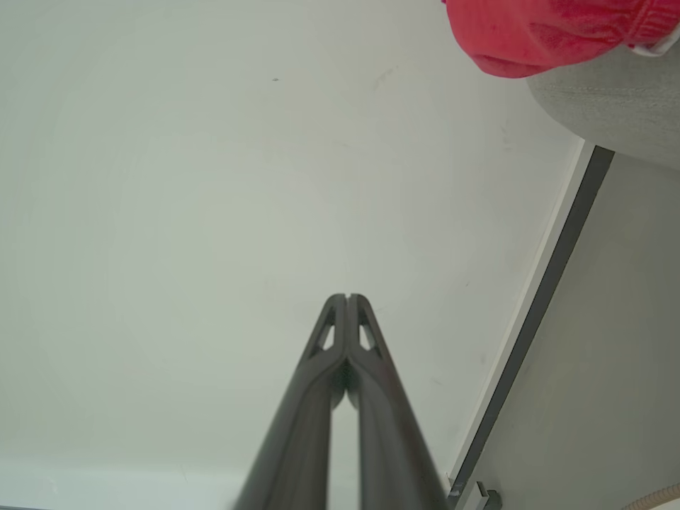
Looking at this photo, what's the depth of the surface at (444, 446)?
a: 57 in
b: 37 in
b
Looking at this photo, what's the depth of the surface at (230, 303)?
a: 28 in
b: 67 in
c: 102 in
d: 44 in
a
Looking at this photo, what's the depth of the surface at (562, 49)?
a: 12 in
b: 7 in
b
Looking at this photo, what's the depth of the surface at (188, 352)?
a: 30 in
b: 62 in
a
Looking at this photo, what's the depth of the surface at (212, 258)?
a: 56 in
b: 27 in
b
